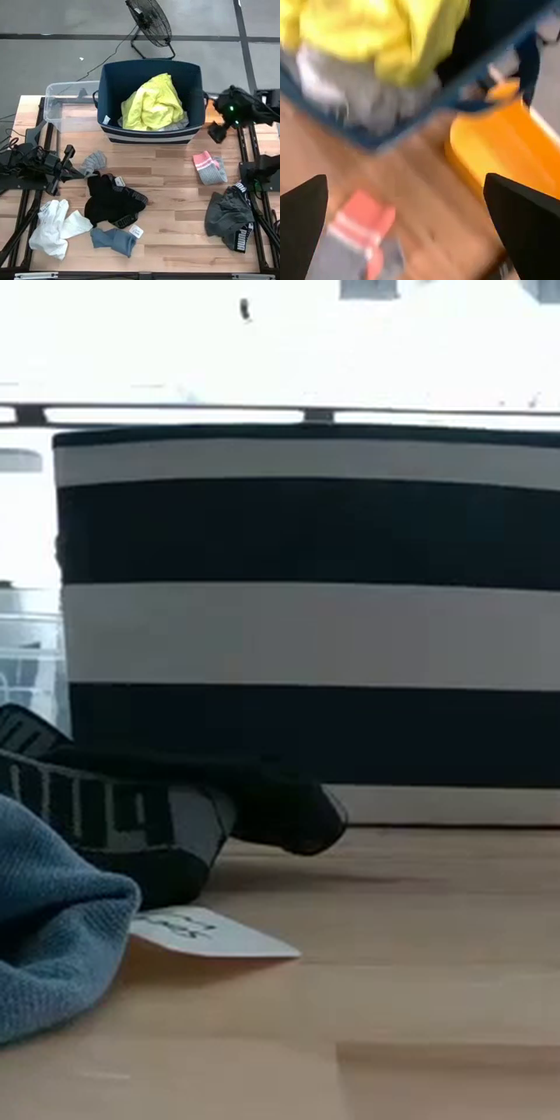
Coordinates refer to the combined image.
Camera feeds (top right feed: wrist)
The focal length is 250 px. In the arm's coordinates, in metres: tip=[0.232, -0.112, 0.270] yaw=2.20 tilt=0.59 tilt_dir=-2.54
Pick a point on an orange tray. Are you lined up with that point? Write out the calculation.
Orange tray: pixel (522, 156)
Where the gripper would land: (391, 195)
Gap right in the image ≈ 0.215 m
Gap up in the image ≈ 0.062 m
Image right, in the arm's axes = (cos(yaw), sin(yaw)) = (cos(2.20), sin(2.20)) = (-0.589, 0.808)
Image up, in the arm's axes = (-sin(yaw), cos(yaw)) = (-0.808, -0.589)
Move = gap right × image right + gap up × image up = 0.215 × (-0.589, 0.808) + 0.062 × (-0.808, -0.589) = (-0.177, 0.137) m
Target = tip + move = (0.232, -0.112) + (-0.177, 0.137) = (0.055, 0.025) m
Distance to move = √((-0.177)² + 0.137²) = 0.224 m
Lined up (within 0.02 m)? 0.224 ≥ 0.02, so no
